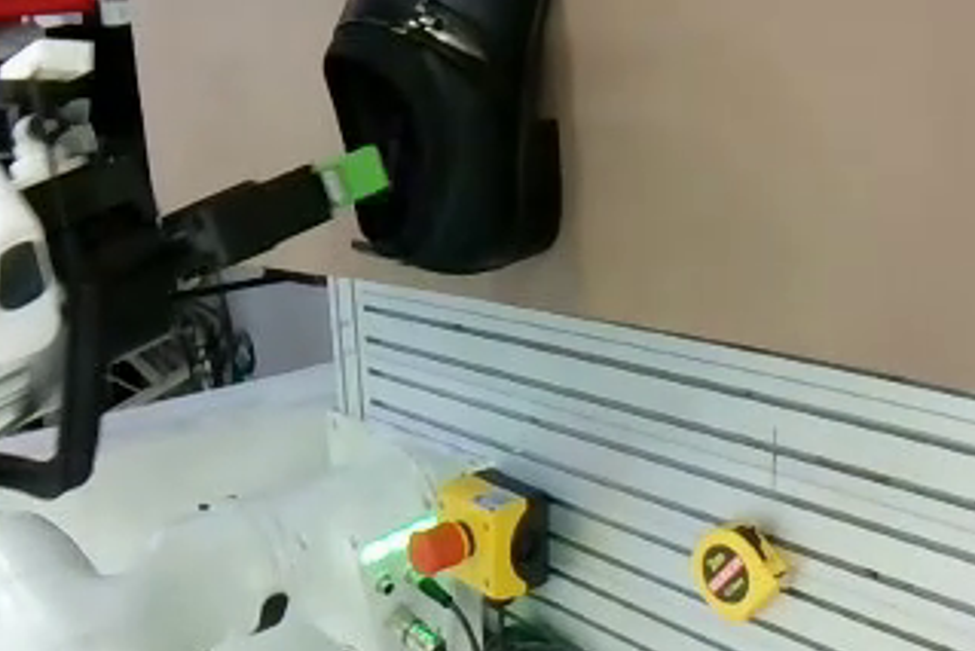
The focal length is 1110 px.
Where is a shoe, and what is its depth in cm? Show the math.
Position in the image: (438, 38)
Endpoints: (342, 18), (547, 13)
Size in pixels = sqrt((547 - 342)^2 + (18 - 13)^2) = 205 px
Actual size: about 10.1 cm
Depth = focal length * actual size / size in pixels = 1110 * 10.1 / 205 = 54.7 cm
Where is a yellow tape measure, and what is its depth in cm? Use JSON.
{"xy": [738, 566], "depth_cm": 68.0}
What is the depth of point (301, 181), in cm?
51.3
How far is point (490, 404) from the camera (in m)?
0.893
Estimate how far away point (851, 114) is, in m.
0.408
